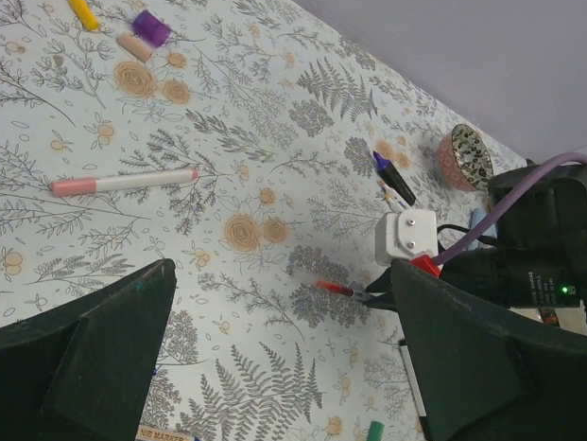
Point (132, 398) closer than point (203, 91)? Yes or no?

yes

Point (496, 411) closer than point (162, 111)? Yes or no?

yes

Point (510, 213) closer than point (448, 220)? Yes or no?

yes

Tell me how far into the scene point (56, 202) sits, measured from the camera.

0.287 m

